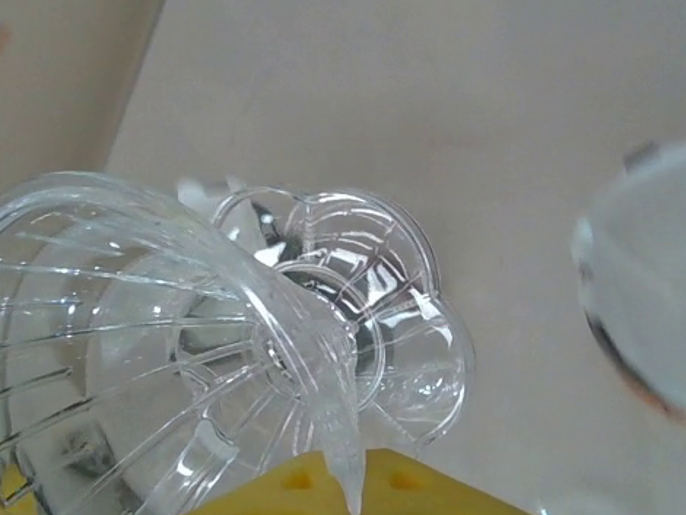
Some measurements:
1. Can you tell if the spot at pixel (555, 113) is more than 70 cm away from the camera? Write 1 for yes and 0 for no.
0
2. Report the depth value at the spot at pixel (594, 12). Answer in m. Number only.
0.444
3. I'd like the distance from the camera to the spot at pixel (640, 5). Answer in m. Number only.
0.429
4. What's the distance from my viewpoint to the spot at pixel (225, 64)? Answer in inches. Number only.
24.9
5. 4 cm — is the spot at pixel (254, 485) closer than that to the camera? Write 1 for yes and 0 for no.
0
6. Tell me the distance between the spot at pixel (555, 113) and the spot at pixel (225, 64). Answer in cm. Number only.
36.3
